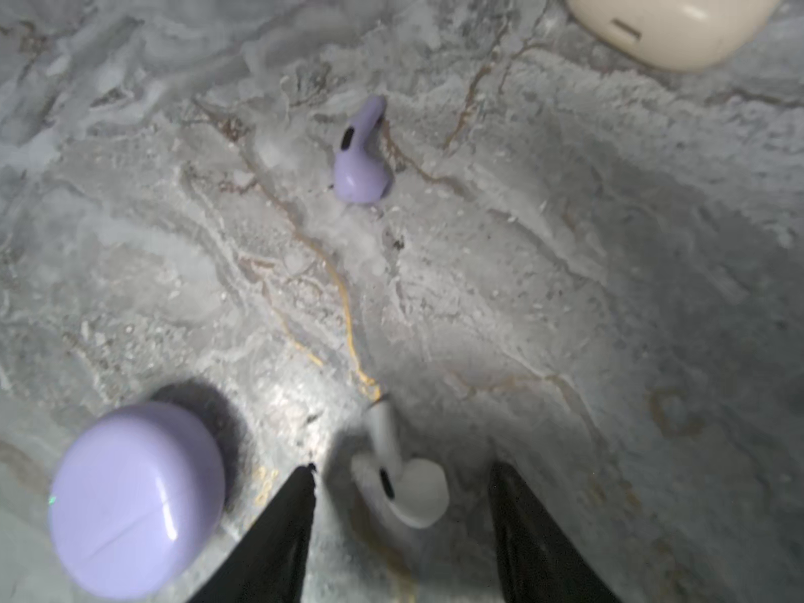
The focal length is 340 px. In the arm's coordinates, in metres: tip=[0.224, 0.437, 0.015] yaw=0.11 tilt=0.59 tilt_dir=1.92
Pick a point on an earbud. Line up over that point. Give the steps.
Earbud: at (360, 170)
Where the gripper would land: (400, 476)
Offset right in the picture ~ -0.009 m
Offset up in the picture ~ 0.083 m
Picture right, in the arm's axes = (cos(yaw), sin(yaw)) = (cos(0.11), sin(0.11)) = (0.994, 0.110)
Picture up, in the arm's axes = (-sin(yaw), cos(yaw)) = (-0.110, 0.994)
Move = offset right * picture right + offset up * picture up = -0.009 * (0.994, 0.110) + 0.083 * (-0.110, 0.994) = (-0.018, 0.082) m
New position = tip + move = (0.224, 0.437) + (-0.018, 0.082) = (0.206, 0.519) m
Length of the move = sqrt((-0.018)**2 + 0.082**2) = 0.084 m
Lined up before the move (within 0.02 m)? 0.084 >= 0.02, so no
